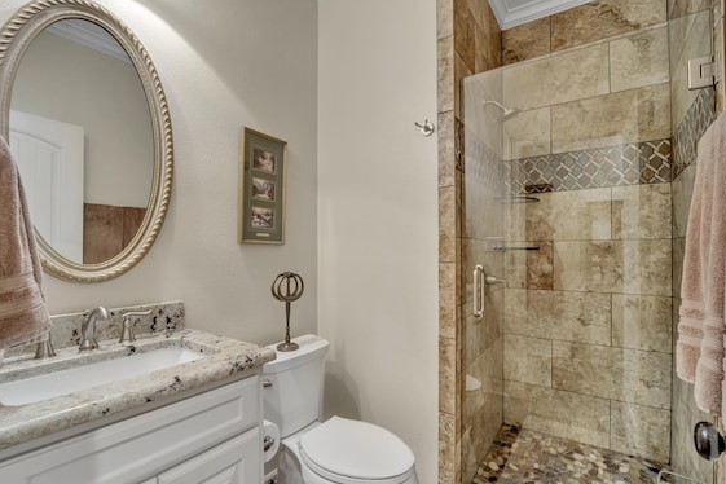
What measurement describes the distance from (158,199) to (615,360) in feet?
7.76

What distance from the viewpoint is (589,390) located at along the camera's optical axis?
1.91 m

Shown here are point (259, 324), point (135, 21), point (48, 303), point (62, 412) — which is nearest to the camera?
point (62, 412)

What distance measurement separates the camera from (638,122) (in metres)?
1.76

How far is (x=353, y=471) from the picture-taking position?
1210 mm

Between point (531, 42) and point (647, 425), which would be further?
point (531, 42)

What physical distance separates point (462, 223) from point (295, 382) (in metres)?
1.05

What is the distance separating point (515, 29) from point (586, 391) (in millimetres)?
2345

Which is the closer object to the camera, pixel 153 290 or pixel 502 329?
pixel 153 290

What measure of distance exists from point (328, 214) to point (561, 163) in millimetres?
1369

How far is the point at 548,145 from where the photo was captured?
1.98 meters

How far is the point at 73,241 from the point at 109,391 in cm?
65

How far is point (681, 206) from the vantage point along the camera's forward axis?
1.50 m

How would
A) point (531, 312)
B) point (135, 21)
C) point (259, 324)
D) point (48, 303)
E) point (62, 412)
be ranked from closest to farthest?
point (62, 412)
point (48, 303)
point (135, 21)
point (259, 324)
point (531, 312)

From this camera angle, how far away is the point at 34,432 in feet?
2.15

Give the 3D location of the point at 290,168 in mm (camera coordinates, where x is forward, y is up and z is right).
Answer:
(1927, 397, -394)

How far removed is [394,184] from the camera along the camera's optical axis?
1784mm

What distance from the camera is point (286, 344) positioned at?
5.18 feet

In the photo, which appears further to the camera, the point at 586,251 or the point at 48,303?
the point at 586,251

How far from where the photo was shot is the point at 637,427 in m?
1.78

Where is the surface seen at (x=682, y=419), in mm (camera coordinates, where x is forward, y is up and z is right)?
(1466, -784, 1407)

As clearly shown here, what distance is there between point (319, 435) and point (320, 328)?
0.69 metres

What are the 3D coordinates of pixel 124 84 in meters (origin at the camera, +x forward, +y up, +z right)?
(1.32, 0.57, -0.87)
